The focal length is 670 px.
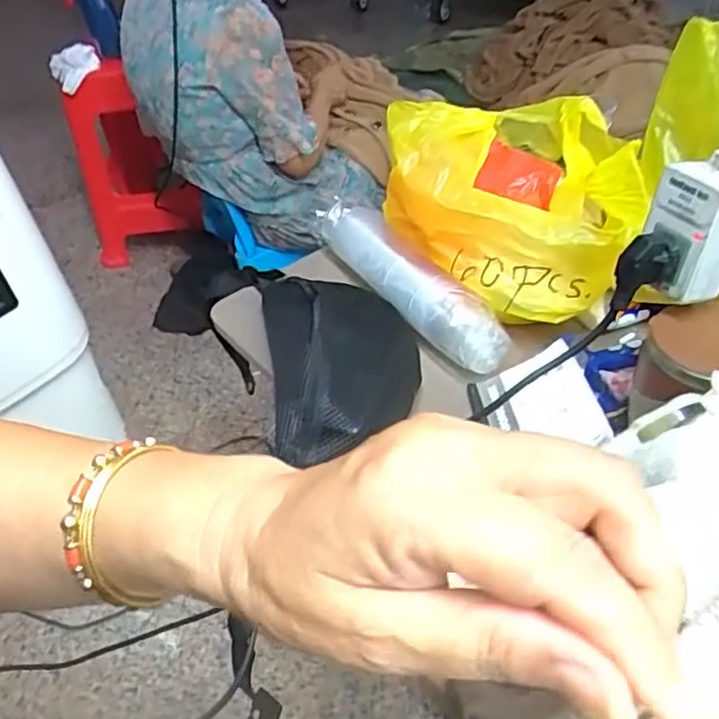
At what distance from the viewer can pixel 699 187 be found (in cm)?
44.2

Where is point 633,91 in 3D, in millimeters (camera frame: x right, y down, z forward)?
(579, -566, 1412)

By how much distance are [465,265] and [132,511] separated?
470mm

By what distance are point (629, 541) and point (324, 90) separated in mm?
1379

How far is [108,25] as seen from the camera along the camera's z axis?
4.939ft

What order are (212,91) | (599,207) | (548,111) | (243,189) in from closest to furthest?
(599,207) < (548,111) < (212,91) < (243,189)

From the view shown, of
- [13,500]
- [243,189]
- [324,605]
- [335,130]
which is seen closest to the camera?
[324,605]

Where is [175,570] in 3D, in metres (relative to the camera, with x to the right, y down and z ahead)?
(-0.058, 0.067, 0.212)

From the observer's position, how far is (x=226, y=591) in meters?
0.195

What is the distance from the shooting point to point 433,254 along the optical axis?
65.2 centimetres

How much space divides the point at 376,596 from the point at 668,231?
15.70 inches

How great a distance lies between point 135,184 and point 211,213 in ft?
2.546

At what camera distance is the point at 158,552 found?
21.5 centimetres

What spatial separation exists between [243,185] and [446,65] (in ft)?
4.608

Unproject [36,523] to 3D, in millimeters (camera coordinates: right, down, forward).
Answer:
(-120, 61, 248)

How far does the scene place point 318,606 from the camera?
16.9 cm

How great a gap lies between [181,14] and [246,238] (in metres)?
0.442

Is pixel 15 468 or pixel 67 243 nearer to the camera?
pixel 15 468

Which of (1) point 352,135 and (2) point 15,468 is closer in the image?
(2) point 15,468

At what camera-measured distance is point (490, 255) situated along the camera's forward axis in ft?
2.049

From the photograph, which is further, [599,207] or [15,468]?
[599,207]

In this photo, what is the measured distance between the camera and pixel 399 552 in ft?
0.509

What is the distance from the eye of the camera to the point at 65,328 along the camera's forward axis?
0.998m
